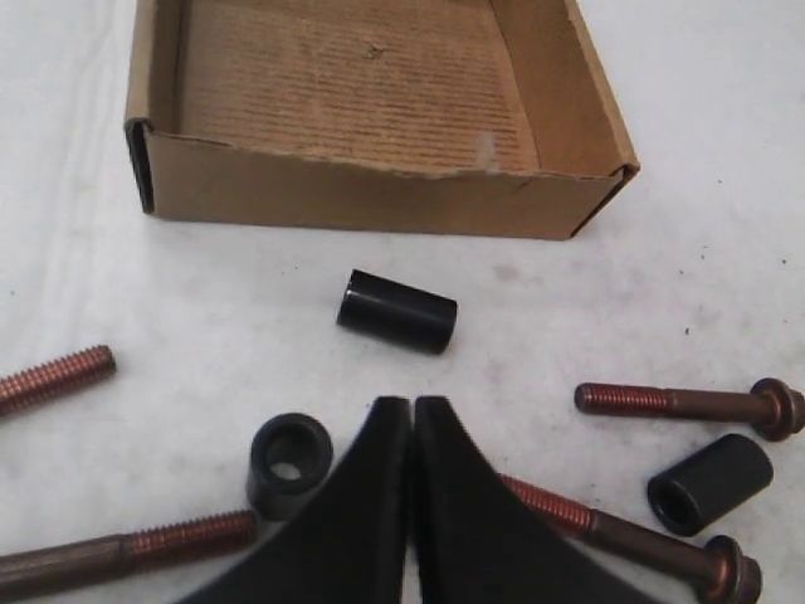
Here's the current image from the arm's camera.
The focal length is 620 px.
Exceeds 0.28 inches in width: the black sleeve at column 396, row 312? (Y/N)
Y
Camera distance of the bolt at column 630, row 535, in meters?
I'd estimate 0.166 meters.
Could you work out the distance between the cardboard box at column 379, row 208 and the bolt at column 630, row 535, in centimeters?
Roughly 11.7 centimeters in a straight line.
